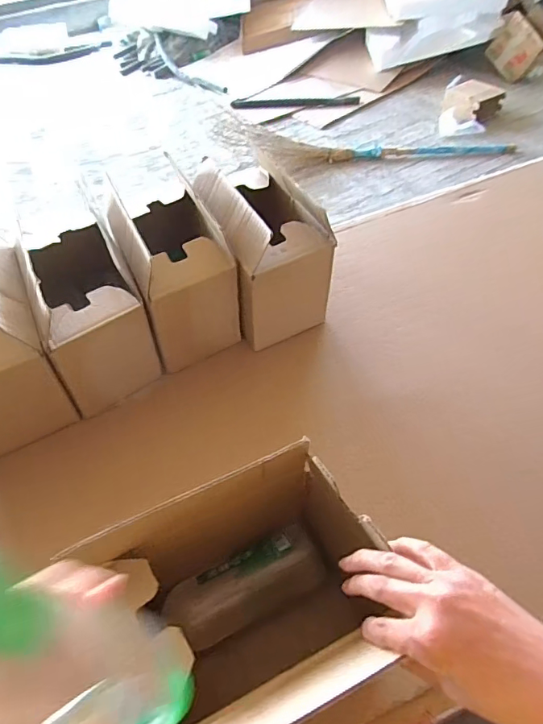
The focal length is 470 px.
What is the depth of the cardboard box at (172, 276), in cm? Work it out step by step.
Edge pixels: (108, 173), (185, 368)
True size: about 31.5 cm
Apparent size = sqrt((185 - 108)^2 + (368 - 173)^2) = 210 px
Depth = focal length * true size / apparent size = 470 * 31.5 / 210 = 70.5 cm
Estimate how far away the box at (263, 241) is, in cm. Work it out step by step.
Edge pixels: (208, 159), (273, 345)
True size: about 30.8 cm
Apparent size = sqrt((273 - 208)^2 + (345 - 159)^2) = 197 px
Depth = focal length * true size / apparent size = 470 * 30.8 / 197 = 73.5 cm
